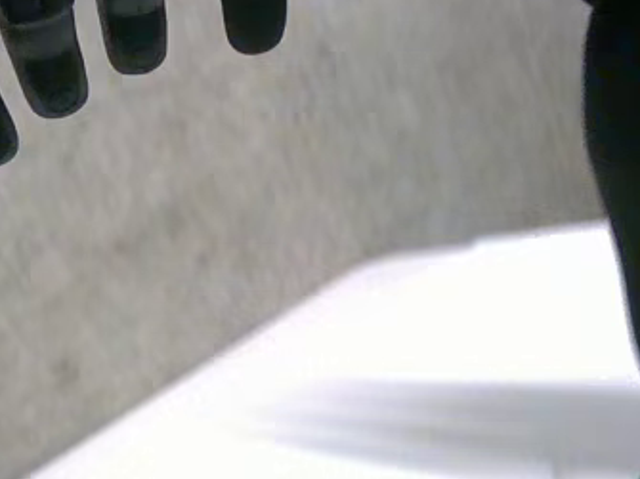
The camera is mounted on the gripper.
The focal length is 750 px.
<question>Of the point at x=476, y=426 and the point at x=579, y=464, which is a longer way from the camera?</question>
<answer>the point at x=476, y=426</answer>
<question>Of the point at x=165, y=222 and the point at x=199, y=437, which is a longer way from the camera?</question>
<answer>the point at x=165, y=222</answer>
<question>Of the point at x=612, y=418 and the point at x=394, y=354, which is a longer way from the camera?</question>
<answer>the point at x=394, y=354</answer>
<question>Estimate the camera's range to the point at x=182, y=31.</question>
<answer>approximately 86.7 cm</answer>
